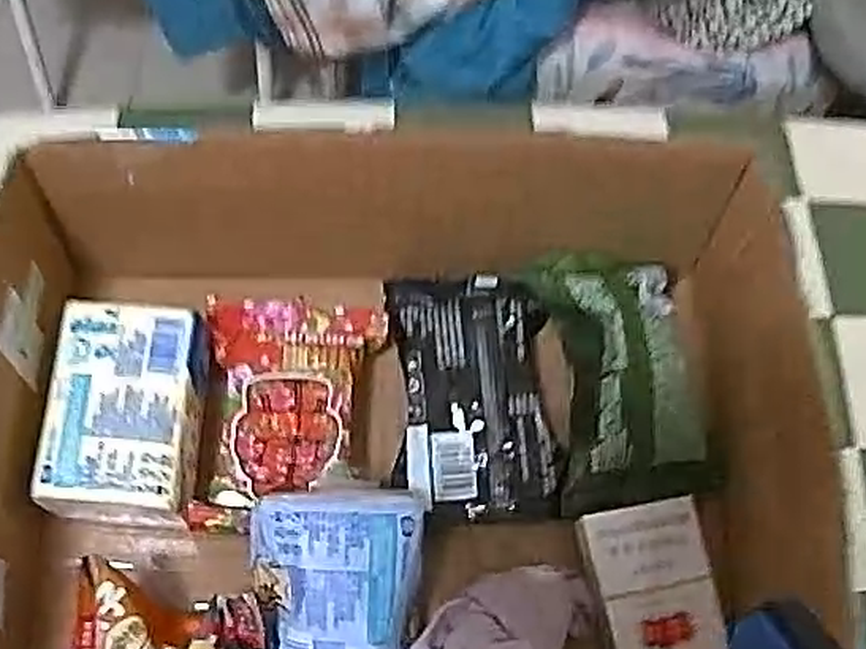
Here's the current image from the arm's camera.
The white-red box located at (x=654, y=619), when compared with the open cardboard box located at (x=787, y=387) in the photo, sits on the left.
The way the blue-white carton located at (x=117, y=409) must go, vertically in the frame, to land at the white-red box located at (x=654, y=619) is down.
For the white-red box located at (x=654, y=619) versus the open cardboard box located at (x=787, y=387) in the camera frame, the vertical direction is down.
In this photo, the way the white-red box located at (x=654, y=619) must go, left or right, to reach the blue-white carton located at (x=117, y=409) is left.
